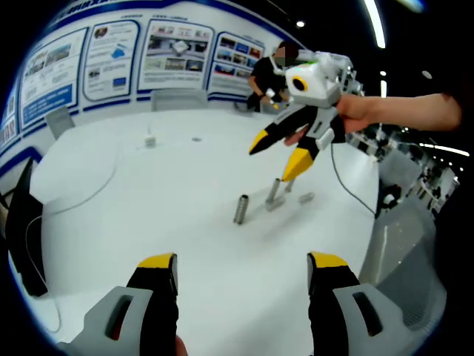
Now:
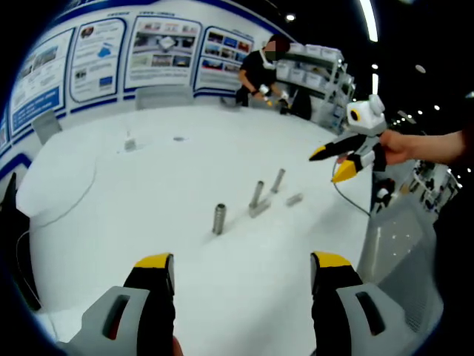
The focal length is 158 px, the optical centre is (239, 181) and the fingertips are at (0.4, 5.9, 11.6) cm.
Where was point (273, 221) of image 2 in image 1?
[288, 217]
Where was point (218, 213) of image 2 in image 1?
[242, 203]
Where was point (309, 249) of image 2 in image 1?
[311, 248]
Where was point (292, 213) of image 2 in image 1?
[304, 210]
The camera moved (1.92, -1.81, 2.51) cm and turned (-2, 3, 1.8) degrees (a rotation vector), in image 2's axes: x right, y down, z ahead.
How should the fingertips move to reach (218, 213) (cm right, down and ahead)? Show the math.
Same point in image 1: (242, 203)
Lens distortion: small
With the camera's turn undone = (242, 203) rotated by (2, -3, -1.8) degrees = (234, 197)
Disparity in x = 234 − 218 = 16 px
Pixels from centre = 234 − 239 = -5 px
Depth = (focal length × move right − pixels from centre × move ahead) ÷ disparity = (158 × 1.92 − (-5) × 2.51) ÷ 16 = (303.36 − (-12.55)) ÷ 16 = 315.91 ÷ 16 = 19.7 cm
Right of the camera = (x − centre x) × depth ÷ focal length = (218 − 239) × 19.7 ÷ 158 = -2.6 cm
Down from the camera = (y − centre y) × depth ÷ focal length = (213 − 181) × 19.7 ÷ 158 = 4.0 cm
Offset = (right, down, depth) − fingertips = (-2.6, 4.0, 19.7) − (0.4, 5.9, 11.6) = (-3.0, -1.9, 8.1) cm
Between the fingers? no
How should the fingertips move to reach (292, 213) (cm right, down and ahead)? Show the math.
Same point in image 1: (304, 210)
Lens distortion: small
With the camera's turn undone = (304, 210) rotated by (2, -3, -1.8) degrees = (295, 202)
Disparity in y = 202 − 213 = -11 px
Pixels from centre = 202 − 181 = 21 px
Depth = (focal length × move down − pixels from centre × move ahead) ÷ disparity = (158 × (-1.81) − 21 × 2.51) ÷ (-11) = (-285.98 − 52.71) ÷ (-11) = -338.69 ÷ (-11) = 30.8 cm
Right of the camera ≈ 10.8 cm
Down from the camera ≈ 6.5 cm
Offset = (right, down, depth) − fingertips = (10.8, 6.5, 30.8) − (0.4, 5.9, 11.6) = (10.4, 0.6, 19.2) cm
Between the fingers? no
